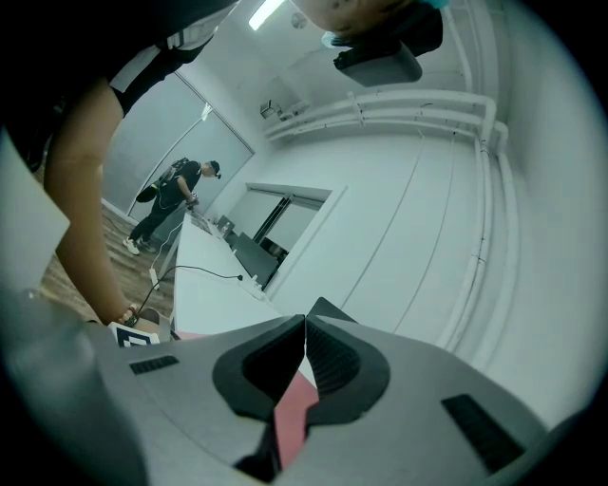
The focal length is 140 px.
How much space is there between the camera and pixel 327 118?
1526 mm

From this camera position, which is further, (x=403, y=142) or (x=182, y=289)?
(x=403, y=142)

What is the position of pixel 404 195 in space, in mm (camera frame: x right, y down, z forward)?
(702, -344, 892)

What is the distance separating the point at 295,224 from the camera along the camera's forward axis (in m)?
1.556

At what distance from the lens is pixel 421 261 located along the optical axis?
67.0cm

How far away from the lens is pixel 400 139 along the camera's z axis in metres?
1.161

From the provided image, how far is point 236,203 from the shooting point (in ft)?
8.248

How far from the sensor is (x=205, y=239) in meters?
1.193

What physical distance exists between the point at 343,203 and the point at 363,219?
9.62 inches

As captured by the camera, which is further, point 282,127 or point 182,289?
point 282,127

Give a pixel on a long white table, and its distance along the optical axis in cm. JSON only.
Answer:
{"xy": [204, 276], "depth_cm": 64.0}

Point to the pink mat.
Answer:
(293,410)

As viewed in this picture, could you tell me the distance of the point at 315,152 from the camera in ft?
5.904

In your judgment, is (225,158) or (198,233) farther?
(225,158)

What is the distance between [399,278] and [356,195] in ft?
2.365

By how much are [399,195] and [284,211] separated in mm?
1278

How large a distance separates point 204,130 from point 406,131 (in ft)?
9.681

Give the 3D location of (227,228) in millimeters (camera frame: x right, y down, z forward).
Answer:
(-1030, -188, 1729)

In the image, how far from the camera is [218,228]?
207.6cm
